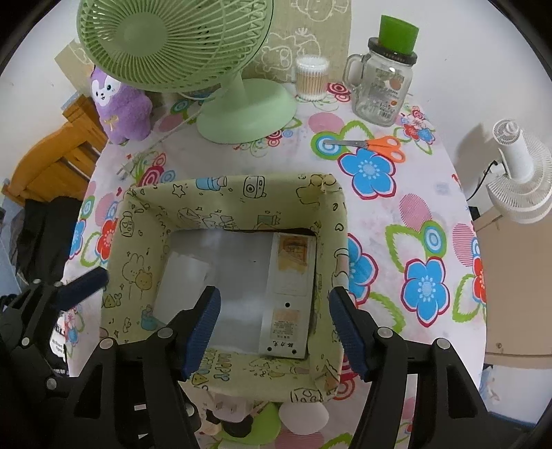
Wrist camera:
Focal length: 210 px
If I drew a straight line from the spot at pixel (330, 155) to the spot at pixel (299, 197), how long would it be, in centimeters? 14.9cm
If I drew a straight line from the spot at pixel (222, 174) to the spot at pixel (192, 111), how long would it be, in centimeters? 19.0cm
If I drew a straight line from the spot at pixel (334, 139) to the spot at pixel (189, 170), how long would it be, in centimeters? 21.9cm
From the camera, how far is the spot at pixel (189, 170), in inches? 11.3in
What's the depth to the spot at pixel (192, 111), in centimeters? 34.0cm
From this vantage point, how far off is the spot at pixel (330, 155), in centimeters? 27.1cm
